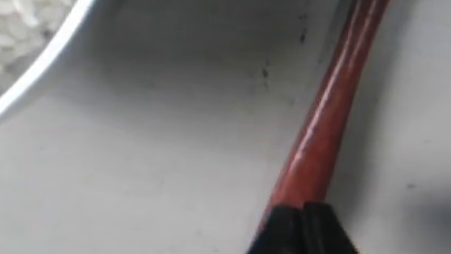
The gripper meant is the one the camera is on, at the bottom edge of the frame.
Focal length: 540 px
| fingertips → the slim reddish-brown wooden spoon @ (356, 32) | 5 cm |
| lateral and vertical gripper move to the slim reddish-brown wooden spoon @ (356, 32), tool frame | right by 1 cm, then up by 4 cm |
